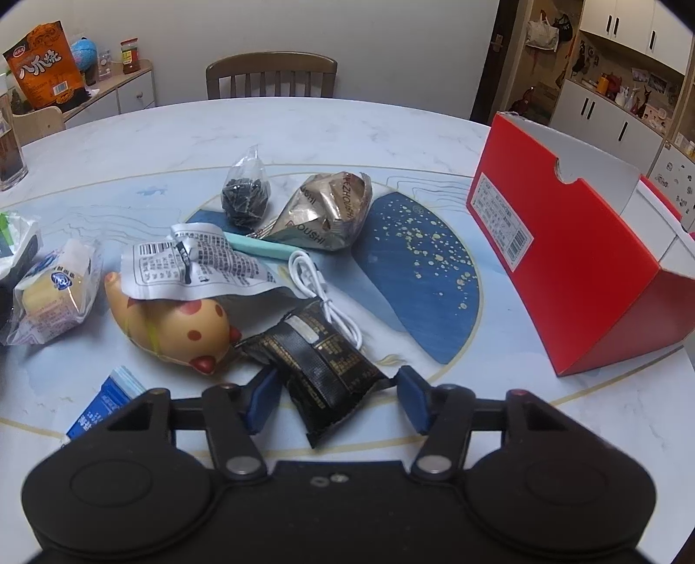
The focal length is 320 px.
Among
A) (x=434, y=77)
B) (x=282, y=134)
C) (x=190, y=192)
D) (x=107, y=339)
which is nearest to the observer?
(x=107, y=339)

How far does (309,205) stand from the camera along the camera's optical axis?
0.723 feet

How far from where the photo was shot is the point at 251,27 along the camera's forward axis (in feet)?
2.639

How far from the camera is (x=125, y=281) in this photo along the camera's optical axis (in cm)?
12.2

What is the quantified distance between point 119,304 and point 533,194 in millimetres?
282

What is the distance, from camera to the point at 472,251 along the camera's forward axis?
26.5 cm

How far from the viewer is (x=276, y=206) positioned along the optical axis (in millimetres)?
276

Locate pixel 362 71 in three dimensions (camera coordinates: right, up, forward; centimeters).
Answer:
(8.2, 83.5, 99.4)

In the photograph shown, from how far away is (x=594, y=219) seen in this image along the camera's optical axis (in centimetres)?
14.9

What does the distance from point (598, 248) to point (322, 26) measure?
1167 millimetres

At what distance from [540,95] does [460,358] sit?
113.87 inches

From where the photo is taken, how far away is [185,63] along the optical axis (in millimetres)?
854

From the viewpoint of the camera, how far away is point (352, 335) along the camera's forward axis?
0.613ft

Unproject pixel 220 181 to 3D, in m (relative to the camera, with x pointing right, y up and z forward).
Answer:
(-0.121, 0.115, 0.297)

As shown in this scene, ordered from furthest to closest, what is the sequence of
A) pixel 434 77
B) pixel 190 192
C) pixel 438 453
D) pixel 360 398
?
1. pixel 434 77
2. pixel 190 192
3. pixel 360 398
4. pixel 438 453

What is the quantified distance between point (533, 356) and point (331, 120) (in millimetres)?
428

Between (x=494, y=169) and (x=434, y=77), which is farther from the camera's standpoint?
(x=434, y=77)

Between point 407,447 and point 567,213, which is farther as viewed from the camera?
point 567,213

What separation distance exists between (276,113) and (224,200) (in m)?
0.300

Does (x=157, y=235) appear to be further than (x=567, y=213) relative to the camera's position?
Yes

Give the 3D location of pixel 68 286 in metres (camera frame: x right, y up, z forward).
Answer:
(-0.159, 0.005, 0.140)

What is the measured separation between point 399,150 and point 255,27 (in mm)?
930

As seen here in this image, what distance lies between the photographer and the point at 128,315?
0.134 metres
